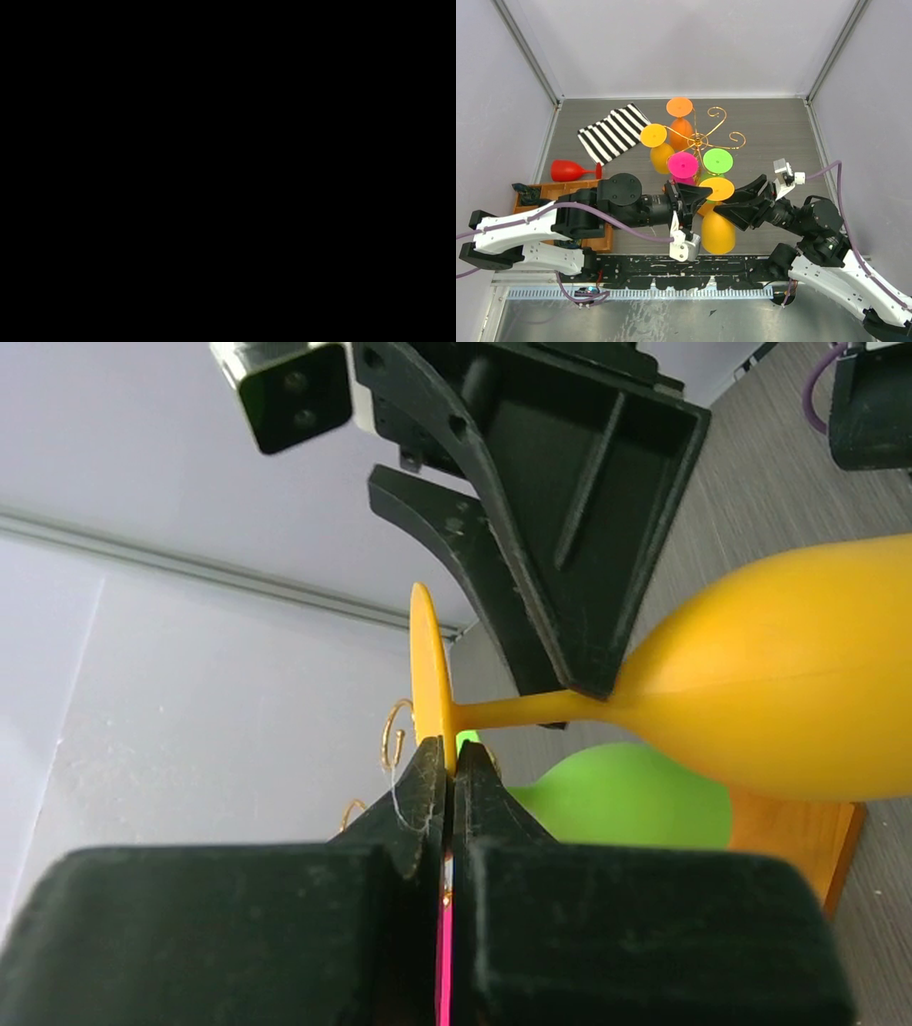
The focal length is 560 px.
<question>is the spot at x=351, y=436 nearer to camera compared to the spot at x=202, y=688
Write 1 for yes and 0 for no.</question>
<answer>1</answer>
<question>the depth at the spot at x=182, y=766?</question>
<answer>Around 30.1 inches</answer>
<question>what depth is the spot at x=38, y=834 at</question>
<answer>Around 25.8 inches</answer>
<question>Can you tell how far the spot at x=187, y=363 is from the camera?</question>
<answer>Around 23.6 inches</answer>
<question>Depth estimate for the spot at x=184, y=491, please.</question>
<answer>Around 29.6 inches</answer>
